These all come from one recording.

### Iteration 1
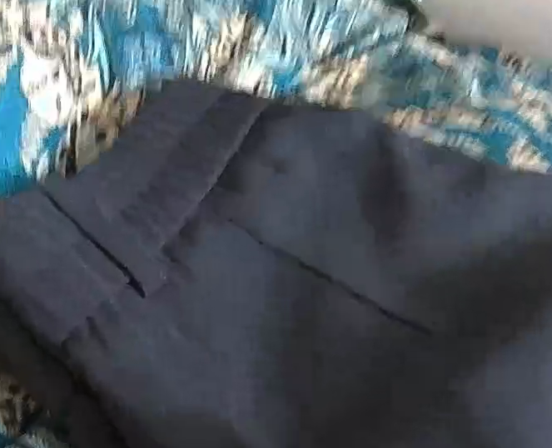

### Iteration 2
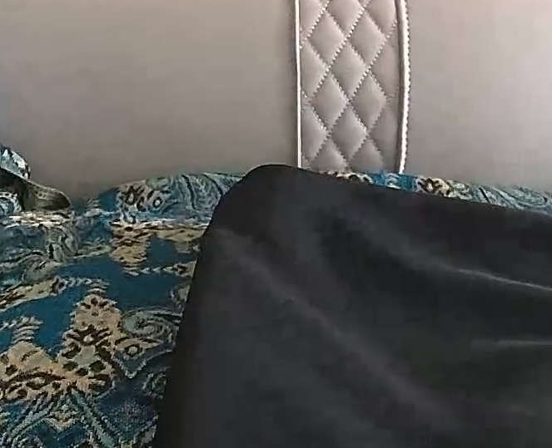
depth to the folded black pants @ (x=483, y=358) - 20.0 centimeters
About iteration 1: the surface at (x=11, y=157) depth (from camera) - 20.7 centimeters
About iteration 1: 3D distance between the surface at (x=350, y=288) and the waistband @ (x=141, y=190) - 8.2 centimeters
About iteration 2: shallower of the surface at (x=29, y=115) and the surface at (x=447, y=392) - the surface at (x=447, y=392)
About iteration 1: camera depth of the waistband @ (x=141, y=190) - 22.1 centimeters
